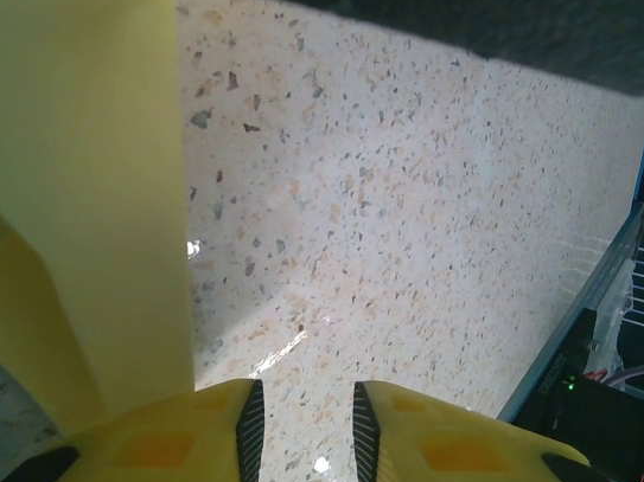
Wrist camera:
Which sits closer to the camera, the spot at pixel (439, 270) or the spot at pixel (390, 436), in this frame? spot at pixel (390, 436)
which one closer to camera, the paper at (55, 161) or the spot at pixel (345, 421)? paper at (55, 161)
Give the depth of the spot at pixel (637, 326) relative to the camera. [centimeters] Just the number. 62.2
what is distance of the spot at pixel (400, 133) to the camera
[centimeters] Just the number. 13.4
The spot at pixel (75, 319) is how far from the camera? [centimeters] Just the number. 7.2
